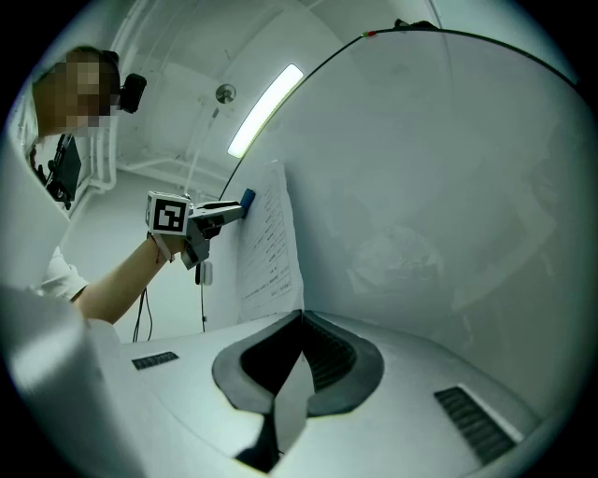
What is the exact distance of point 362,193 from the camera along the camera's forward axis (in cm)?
13.0

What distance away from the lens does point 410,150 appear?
99 millimetres

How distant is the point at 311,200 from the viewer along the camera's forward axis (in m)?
0.179

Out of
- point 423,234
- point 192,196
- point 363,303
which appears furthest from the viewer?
point 192,196

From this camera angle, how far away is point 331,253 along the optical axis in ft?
0.469

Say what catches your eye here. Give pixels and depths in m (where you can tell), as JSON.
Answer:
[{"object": "magnet", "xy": [249, 196], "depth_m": 0.312}, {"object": "sheet", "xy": [272, 252]}]

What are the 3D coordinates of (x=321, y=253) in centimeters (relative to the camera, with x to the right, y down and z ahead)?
(2.5, 1.7, 15.1)

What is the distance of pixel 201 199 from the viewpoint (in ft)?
6.906

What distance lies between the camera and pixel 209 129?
143.1cm

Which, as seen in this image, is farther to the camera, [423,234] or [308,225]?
[308,225]

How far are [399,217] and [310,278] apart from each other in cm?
10.8

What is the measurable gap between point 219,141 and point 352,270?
2518 mm

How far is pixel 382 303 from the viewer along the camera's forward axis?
0.097 metres

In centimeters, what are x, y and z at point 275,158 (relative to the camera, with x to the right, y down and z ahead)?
(-5.4, -18.1, 29.0)

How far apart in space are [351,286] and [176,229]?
270mm

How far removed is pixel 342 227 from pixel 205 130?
235.1 cm

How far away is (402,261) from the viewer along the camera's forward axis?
0.094 m

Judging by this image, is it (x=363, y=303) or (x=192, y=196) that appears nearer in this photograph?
(x=363, y=303)
